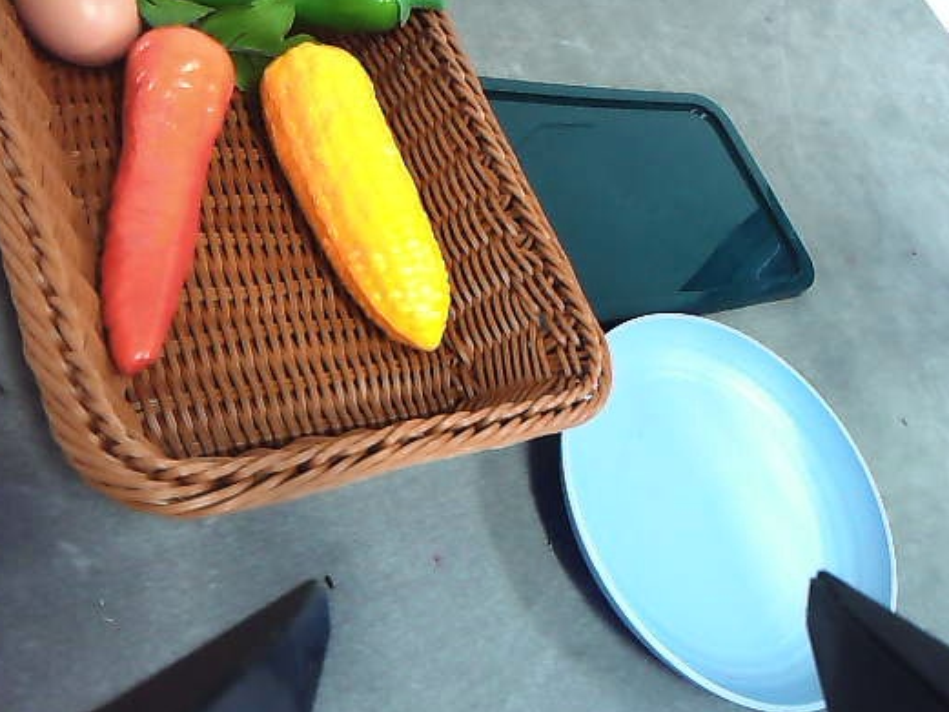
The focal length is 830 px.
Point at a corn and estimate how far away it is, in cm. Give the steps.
Pixel: (352, 184)
Endpoints: (293, 47), (421, 347)
Size in the image = sqrt((421 - 293)**2 + (347 - 47)**2) = 326 px
Physical size ~ 13.3 cm
Distance from the camera = focal length * physical size / size in the image = 830 * 13.3 / 326 = 33.9 cm
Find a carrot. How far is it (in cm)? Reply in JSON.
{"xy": [179, 75], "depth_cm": 30.7}
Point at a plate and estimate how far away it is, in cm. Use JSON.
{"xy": [716, 481], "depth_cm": 43.1}
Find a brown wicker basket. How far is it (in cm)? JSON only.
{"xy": [279, 397], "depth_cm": 31.5}
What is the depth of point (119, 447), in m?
0.224
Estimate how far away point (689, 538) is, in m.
0.402
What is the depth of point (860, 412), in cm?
53.2
